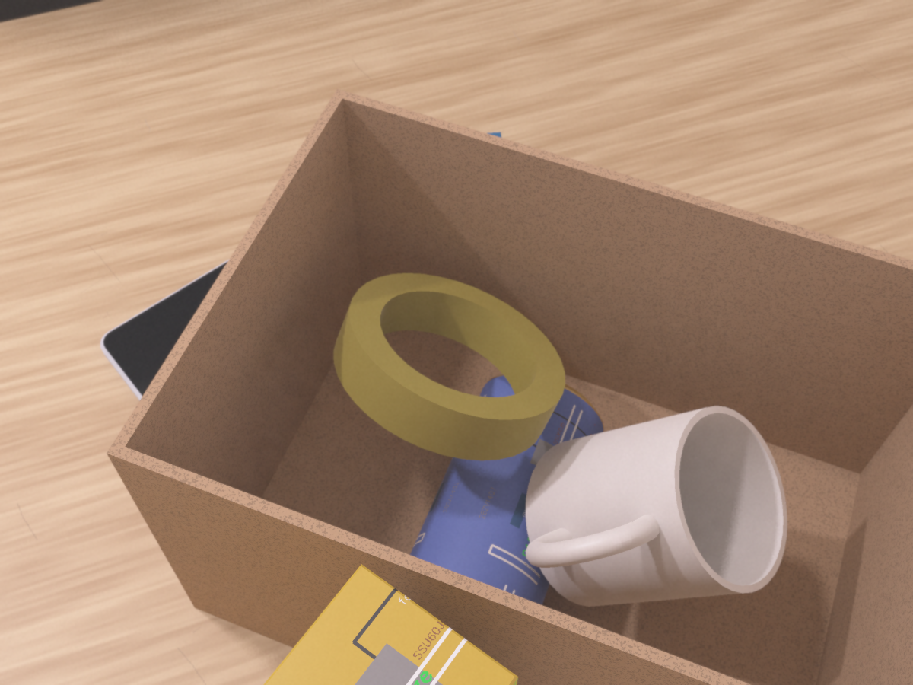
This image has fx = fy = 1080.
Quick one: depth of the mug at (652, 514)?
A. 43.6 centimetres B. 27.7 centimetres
A

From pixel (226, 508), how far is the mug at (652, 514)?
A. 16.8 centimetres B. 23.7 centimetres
A

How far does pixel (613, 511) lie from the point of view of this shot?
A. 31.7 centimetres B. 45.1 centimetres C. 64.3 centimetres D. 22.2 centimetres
B

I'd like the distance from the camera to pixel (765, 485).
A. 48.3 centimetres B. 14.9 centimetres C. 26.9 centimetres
A

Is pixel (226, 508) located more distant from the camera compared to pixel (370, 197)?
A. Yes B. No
B

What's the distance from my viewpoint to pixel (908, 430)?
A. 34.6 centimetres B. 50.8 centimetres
B

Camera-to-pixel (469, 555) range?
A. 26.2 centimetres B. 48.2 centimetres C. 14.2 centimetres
B

